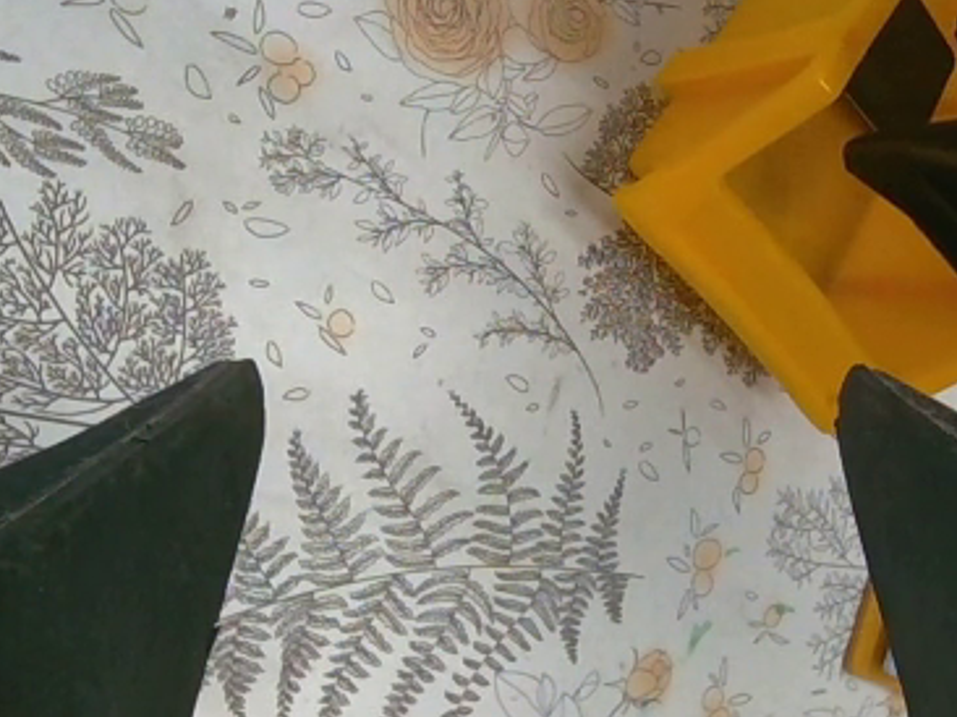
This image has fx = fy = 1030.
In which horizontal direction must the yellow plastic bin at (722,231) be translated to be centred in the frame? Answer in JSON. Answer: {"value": "left"}
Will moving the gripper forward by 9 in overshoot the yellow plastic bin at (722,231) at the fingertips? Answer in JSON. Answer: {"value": true}
